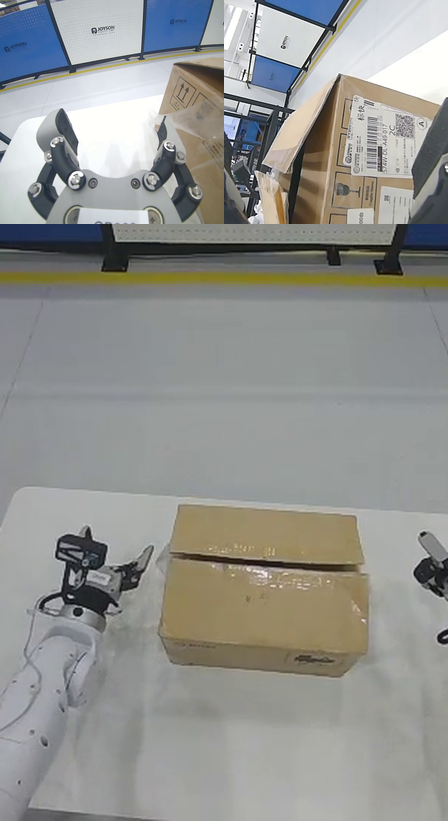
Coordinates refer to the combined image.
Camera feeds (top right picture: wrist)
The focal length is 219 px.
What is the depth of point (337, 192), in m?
0.209
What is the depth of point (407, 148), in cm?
24.9
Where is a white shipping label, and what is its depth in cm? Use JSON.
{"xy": [386, 141], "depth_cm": 24.0}
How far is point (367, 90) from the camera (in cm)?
24.4
